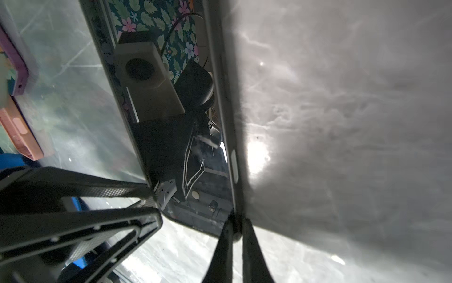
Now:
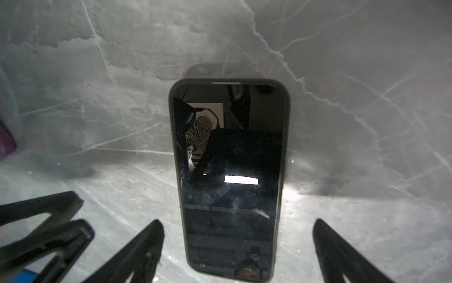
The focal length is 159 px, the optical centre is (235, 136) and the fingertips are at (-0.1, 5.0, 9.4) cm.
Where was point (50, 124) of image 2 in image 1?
[37, 41]
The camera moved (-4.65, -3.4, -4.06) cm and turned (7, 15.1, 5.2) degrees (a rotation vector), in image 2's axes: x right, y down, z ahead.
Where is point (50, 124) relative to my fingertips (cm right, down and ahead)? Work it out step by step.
In image 1: (37, 41)
Lens distortion: small
Without the rotation = (37, 41) rotated by (-7, -15.1, -5.2) degrees = (-112, 52)
Disparity in x = -112 − 50 = -162 px
Pixels from centre = -112 − 235 = -347 px
Depth = (focal length × move right − pixels from centre × move ahead) ÷ disparity = (159 × (-4.65) − (-347) × (-4.06)) ÷ (-162) = (-739.35 − 1408.82) ÷ (-162) = -2148.17 ÷ (-162) = 13.3 cm
Right of the camera = (x − centre x) × depth ÷ focal length = (50 − 235) × 13.3 ÷ 159 = -15.5 cm
Down from the camera = (y − centre y) × depth ÷ focal length = (124 − 136) × 13.3 ÷ 159 = -1.0 cm
From the fingertips = (right, down, depth) − fingertips = (-15.5, -1.0, 13.3) − (-0.1, 5.0, 9.4) = (-15.4, -6.0, 3.9) cm
Between the fingers? no
